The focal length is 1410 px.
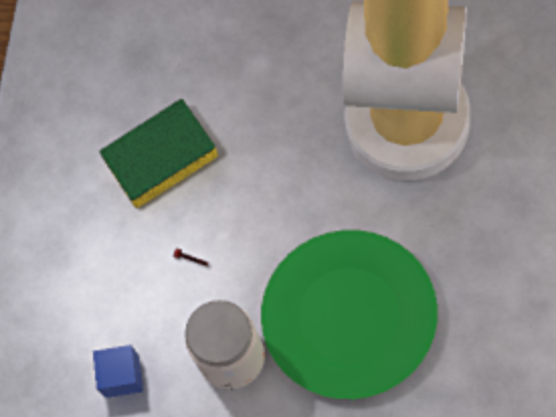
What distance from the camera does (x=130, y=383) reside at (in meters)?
1.489

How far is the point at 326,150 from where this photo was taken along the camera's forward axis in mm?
1606

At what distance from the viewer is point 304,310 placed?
1.538 metres

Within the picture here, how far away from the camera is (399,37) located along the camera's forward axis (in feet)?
4.467

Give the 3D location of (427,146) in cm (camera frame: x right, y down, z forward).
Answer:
(16.3, -6.7, 155.7)

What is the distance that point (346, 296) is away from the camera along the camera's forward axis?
1.539 metres

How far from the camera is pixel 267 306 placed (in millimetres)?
1534

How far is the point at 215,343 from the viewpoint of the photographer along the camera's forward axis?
1429 mm

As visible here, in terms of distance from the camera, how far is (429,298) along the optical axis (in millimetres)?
1519

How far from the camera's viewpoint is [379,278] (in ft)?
5.061

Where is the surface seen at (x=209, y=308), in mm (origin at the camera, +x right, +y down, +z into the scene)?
(-71, 103, 1443)
